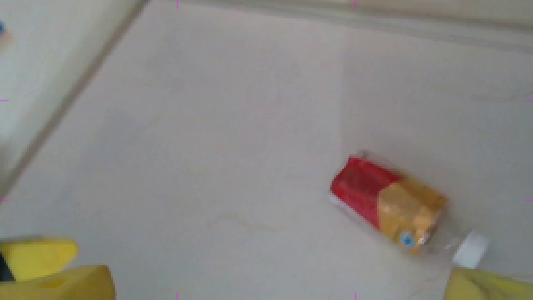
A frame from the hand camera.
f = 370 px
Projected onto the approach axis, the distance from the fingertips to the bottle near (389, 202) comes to 7 in.
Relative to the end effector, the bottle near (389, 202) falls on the right.
